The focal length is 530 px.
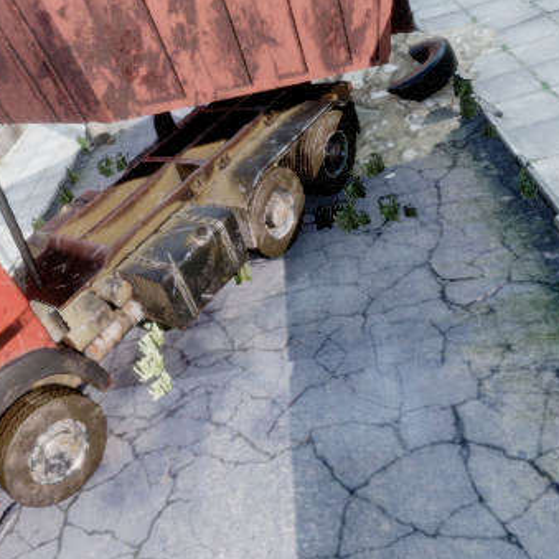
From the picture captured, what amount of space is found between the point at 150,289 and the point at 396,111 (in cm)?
614

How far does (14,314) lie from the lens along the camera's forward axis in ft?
14.6

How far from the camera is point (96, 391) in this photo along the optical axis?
22.3 ft

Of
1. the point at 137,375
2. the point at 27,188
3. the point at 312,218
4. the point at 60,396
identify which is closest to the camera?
the point at 60,396

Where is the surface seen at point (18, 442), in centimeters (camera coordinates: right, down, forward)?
(-259, 163, 481)

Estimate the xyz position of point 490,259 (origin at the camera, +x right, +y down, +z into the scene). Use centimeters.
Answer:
(245, -22, 693)

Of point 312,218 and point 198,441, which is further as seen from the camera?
point 312,218

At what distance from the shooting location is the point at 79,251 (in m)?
6.42

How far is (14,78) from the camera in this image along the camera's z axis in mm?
5231

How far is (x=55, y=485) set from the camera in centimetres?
527

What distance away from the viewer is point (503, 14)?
493 inches

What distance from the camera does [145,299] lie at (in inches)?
247

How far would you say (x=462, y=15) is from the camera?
13242mm

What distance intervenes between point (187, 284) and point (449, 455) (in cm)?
317

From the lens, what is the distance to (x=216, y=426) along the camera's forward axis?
233 inches

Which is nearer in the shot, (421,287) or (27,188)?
(421,287)

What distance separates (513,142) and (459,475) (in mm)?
5390

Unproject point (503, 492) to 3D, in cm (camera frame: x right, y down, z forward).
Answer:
(182, 180, 476)

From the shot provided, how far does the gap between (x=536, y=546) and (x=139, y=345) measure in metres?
5.03

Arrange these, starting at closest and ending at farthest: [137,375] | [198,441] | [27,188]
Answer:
[198,441]
[137,375]
[27,188]

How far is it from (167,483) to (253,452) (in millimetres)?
987

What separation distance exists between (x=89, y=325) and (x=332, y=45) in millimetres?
5023

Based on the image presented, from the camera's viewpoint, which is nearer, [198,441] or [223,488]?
[223,488]
